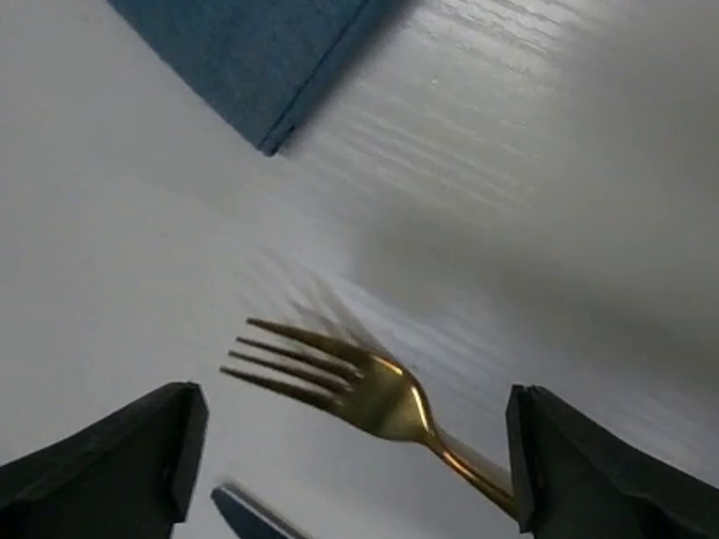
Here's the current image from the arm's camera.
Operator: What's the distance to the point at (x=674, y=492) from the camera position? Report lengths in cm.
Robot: 8.5 cm
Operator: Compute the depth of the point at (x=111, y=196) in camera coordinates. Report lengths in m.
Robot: 0.206 m
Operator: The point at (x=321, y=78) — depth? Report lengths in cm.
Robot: 16.7 cm
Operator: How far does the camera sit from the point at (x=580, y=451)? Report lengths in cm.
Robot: 10.2 cm
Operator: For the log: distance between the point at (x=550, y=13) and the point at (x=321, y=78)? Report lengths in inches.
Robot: 2.1 in
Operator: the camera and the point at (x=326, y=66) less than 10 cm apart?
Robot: no
